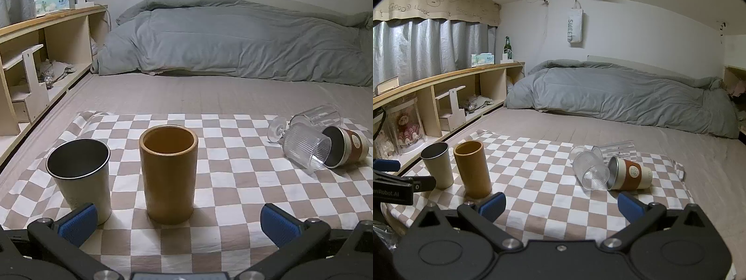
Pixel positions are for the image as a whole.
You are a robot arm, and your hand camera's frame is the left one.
How long do you think the tan bamboo cup @ (x=168, y=174) is, in cm? Leave out the unit.
13.7
Give your best guess for how wide the tan bamboo cup @ (x=168, y=174) is. (in cm) Leave out the unit.
6.6
Between the checkered cloth @ (x=223, y=181) and the grey duvet @ (x=246, y=42), which is at greater depth?
grey duvet
